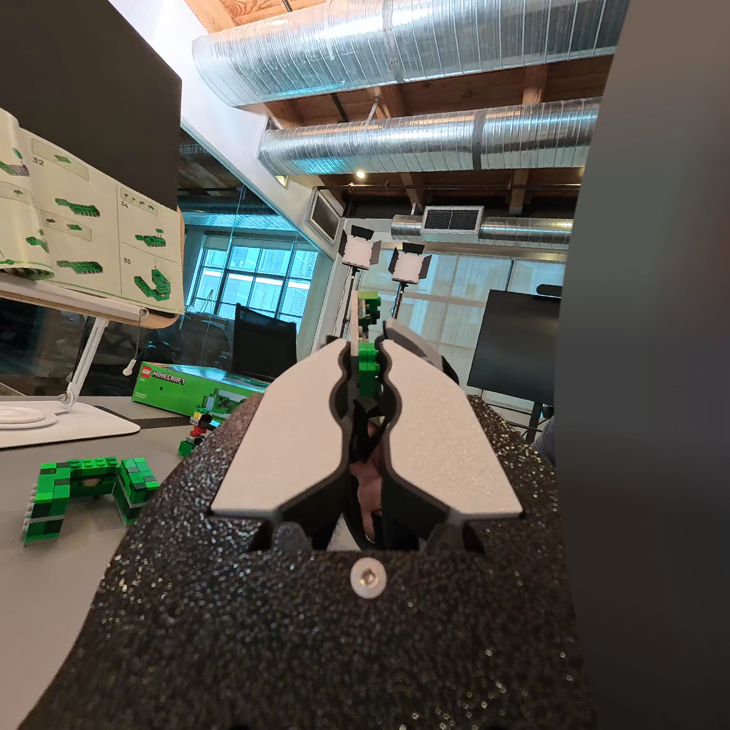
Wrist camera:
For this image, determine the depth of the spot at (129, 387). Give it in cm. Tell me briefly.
Roughly 264.1 cm from the viewpoint.

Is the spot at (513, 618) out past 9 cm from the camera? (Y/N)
N.

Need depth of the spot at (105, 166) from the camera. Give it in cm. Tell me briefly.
The depth is 42.0 cm.

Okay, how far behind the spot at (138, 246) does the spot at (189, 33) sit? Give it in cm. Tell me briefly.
Roughly 188.0 cm.

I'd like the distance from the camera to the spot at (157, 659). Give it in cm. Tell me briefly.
4.1 cm, roughly.

